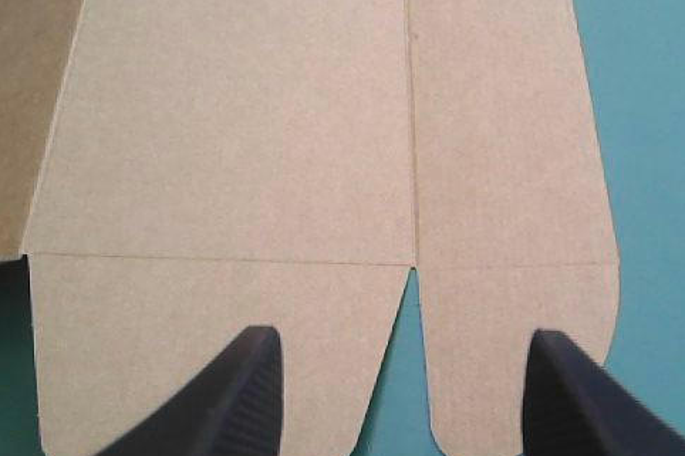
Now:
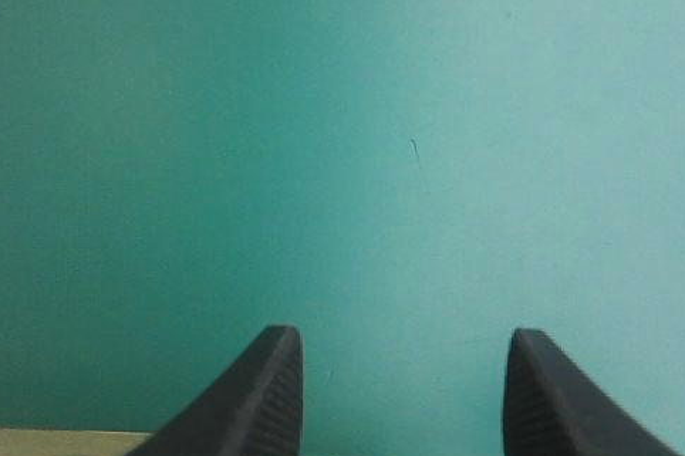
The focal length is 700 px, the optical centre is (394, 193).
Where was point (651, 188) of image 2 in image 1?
[653, 0]
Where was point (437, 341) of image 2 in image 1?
[473, 95]
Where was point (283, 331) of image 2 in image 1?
on the gripper
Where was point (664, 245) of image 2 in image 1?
[664, 36]
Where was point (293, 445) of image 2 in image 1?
on the gripper
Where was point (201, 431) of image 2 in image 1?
on the gripper
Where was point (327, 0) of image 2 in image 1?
out of view
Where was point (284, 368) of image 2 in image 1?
on the gripper
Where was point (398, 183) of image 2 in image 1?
out of view
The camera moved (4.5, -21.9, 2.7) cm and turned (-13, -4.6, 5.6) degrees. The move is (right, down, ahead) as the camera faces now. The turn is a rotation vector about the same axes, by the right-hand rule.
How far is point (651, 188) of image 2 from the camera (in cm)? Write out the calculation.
In image 1: (653, 0)
Lens distortion: small
Without the rotation = (653, 0) rotated by (13, 4.6, -5.6) degrees = (718, -228)
Shift in y = -228 - 188 = -416 px
Pixels from centre = -228 - 193 = -421 px
Depth = (focal length * move down - pixels from centre * move ahead) / shift = (700 * (-21.9) - (-421) * 2.7) / (-416) = (-15330 - (-1136.7)) / (-416) = -14193.3 / (-416) = 34.1 cm
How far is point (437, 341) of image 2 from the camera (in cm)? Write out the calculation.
In image 1: (473, 95)
Lens distortion: small
Without the rotation = (473, 95) rotated by (13, 4.6, -5.6) degrees = (519, -88)
Shift in y = -88 - 341 = -429 px
Pixels from centre = -88 - 193 = -281 px
Depth = (focal length * move down - pixels from centre * move ahead) / shift = (700 * (-21.9) - (-281) * 2.7) / (-429) = (-15330 - (-758.7)) / (-429) = -14571.3 / (-429) = 34.0 cm
